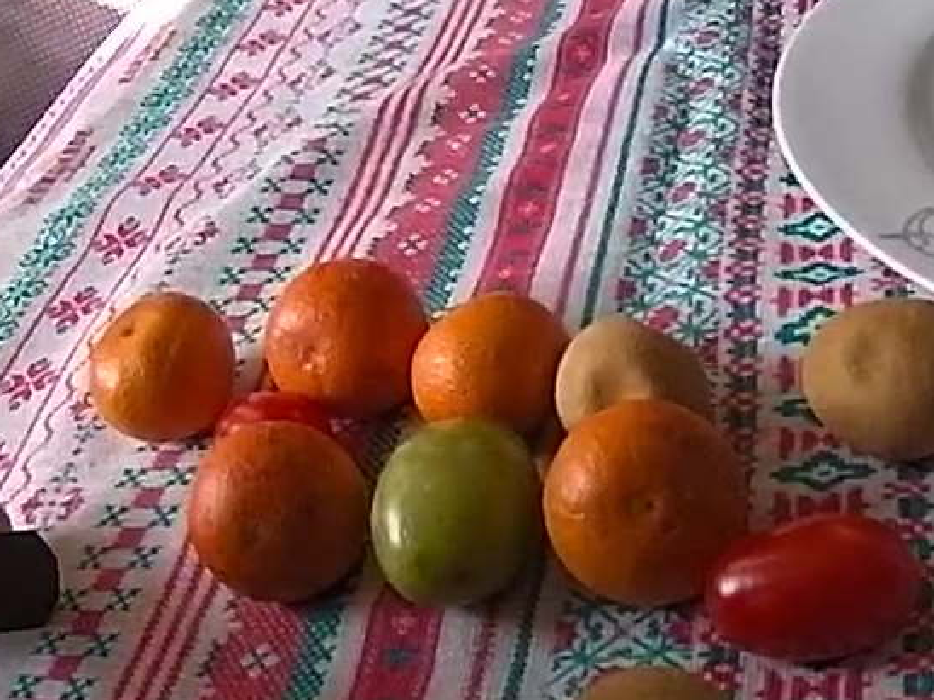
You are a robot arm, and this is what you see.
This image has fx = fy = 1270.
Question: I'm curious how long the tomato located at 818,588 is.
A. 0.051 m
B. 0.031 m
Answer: B

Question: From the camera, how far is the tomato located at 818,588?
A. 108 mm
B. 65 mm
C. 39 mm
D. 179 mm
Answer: D

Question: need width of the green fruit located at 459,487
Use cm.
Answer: 2.7 cm.

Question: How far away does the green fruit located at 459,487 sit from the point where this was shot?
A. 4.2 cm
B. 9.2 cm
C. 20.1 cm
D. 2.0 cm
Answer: C

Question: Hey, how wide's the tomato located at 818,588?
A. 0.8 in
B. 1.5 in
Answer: A

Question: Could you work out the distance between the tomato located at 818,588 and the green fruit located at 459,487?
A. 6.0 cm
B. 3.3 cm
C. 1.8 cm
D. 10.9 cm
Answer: A

